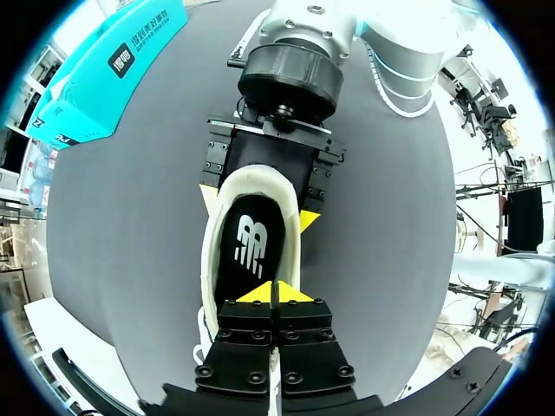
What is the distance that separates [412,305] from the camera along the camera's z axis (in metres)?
0.22

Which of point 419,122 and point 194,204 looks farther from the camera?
point 419,122

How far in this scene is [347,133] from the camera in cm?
23.4

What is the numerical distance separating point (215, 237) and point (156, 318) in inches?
7.77

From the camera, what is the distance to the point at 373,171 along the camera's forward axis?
0.23 m

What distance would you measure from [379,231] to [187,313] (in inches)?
11.21

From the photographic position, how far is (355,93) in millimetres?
244

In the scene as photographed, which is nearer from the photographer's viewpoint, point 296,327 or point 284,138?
point 296,327

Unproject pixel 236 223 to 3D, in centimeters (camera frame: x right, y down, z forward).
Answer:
(-3.8, 1.0, 17.2)

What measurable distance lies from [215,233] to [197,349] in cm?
19.9

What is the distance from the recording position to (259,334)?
6.8 cm

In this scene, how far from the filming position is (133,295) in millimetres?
191

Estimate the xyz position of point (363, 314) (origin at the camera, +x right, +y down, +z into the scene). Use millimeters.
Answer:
(129, 149, 216)

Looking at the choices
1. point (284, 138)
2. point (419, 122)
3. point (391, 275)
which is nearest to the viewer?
point (284, 138)

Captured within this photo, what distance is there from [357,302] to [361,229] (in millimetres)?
105

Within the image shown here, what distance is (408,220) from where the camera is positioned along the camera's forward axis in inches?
9.13

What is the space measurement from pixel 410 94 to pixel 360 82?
0.492 feet

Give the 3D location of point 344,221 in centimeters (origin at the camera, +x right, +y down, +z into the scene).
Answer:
(8.8, 1.1, 22.3)

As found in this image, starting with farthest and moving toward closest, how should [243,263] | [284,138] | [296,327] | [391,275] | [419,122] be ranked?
1. [419,122]
2. [391,275]
3. [243,263]
4. [284,138]
5. [296,327]

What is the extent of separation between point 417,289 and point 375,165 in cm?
22.7

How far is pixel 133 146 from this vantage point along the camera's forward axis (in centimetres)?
20.7

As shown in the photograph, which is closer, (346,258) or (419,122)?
(346,258)

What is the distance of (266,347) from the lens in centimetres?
5.9
